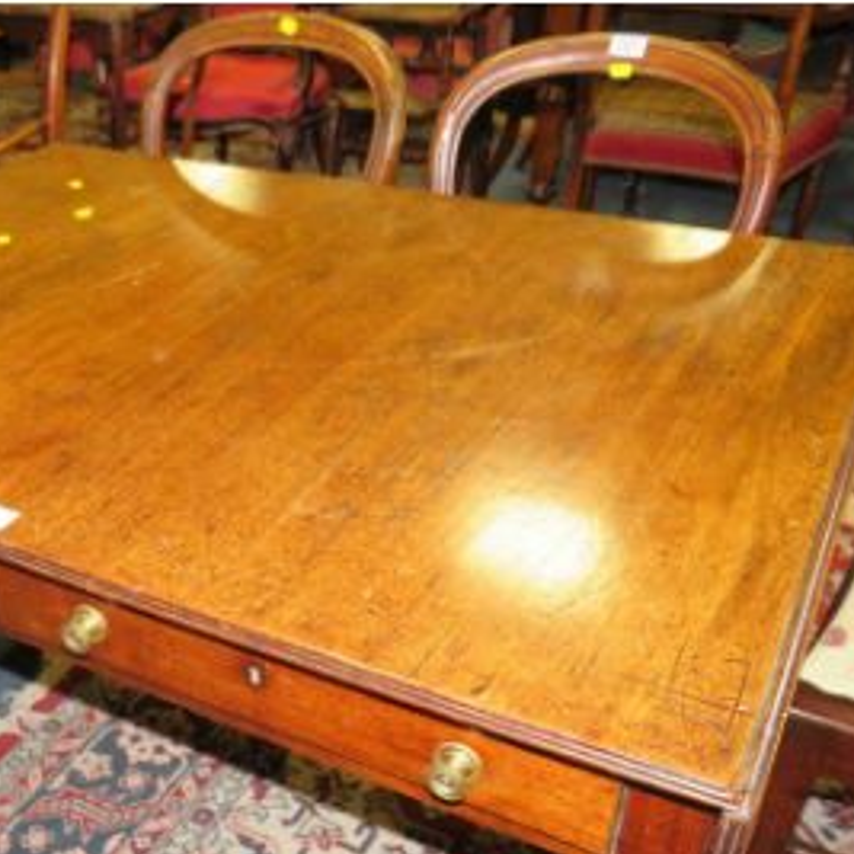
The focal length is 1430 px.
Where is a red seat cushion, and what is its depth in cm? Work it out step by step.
Position in the image: (695, 132)
Opposite edges: (590, 129), (836, 135)
Span in pixels = sqrt((836 - 590)^2 + (135 - 129)^2) = 246 px
Actual span ≈ 42.9 cm
Depth = focal length * actual span / span in pixels = 1430 * 42.9 / 246 = 249.4 cm
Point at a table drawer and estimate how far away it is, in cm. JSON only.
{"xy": [318, 718], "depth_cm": 99.4}
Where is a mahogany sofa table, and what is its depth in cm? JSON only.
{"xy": [302, 474], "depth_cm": 107.9}
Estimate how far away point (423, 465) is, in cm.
108.0
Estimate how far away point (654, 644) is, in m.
0.93
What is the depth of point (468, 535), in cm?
101.4
